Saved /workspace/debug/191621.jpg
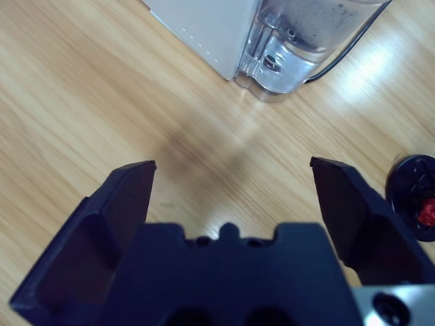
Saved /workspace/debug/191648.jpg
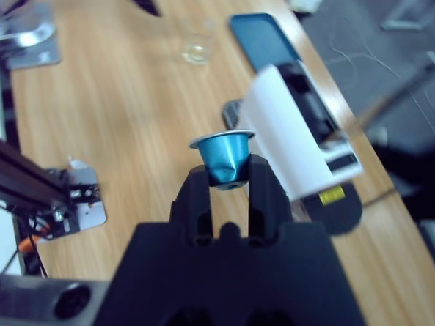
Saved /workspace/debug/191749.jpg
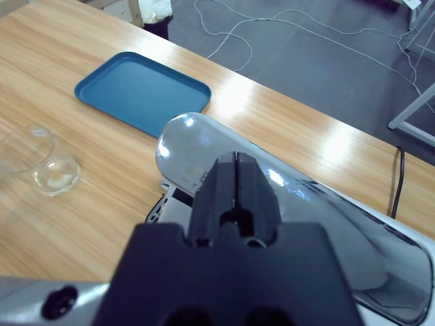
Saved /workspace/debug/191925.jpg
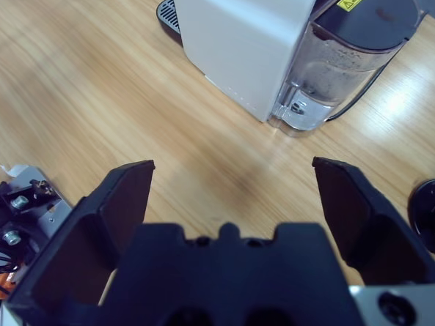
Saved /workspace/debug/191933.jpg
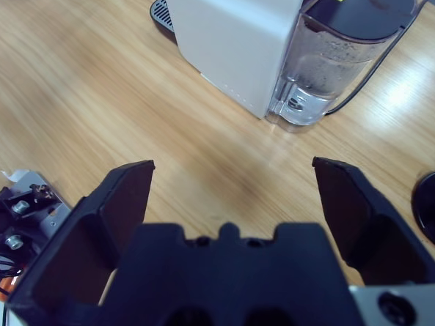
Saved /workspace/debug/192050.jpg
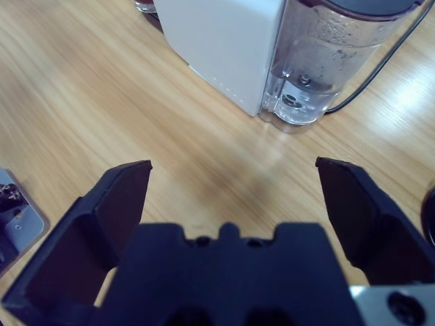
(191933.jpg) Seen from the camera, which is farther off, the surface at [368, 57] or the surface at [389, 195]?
surface at [389, 195]

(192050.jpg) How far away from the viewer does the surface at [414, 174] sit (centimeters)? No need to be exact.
26

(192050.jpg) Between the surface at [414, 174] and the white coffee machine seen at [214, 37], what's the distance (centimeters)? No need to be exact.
29

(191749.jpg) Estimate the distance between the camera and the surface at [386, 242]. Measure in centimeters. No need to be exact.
12

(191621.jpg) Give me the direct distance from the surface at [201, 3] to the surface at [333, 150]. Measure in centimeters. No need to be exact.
21

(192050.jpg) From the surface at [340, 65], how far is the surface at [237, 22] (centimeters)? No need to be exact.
9

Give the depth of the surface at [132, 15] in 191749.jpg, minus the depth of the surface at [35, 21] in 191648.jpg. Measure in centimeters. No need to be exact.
71

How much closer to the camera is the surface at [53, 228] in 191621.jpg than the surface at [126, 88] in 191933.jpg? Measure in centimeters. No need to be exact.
14

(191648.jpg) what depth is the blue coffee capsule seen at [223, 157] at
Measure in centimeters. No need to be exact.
11

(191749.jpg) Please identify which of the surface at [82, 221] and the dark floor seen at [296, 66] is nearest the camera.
surface at [82, 221]

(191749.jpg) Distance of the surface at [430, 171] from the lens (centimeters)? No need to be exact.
41

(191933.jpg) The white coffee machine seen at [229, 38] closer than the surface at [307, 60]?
No.

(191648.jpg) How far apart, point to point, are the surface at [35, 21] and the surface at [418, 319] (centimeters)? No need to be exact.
112

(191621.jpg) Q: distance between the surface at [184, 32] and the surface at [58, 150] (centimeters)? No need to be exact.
18

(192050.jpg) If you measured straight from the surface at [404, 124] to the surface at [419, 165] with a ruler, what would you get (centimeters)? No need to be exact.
6

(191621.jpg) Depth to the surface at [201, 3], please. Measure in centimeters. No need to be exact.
19

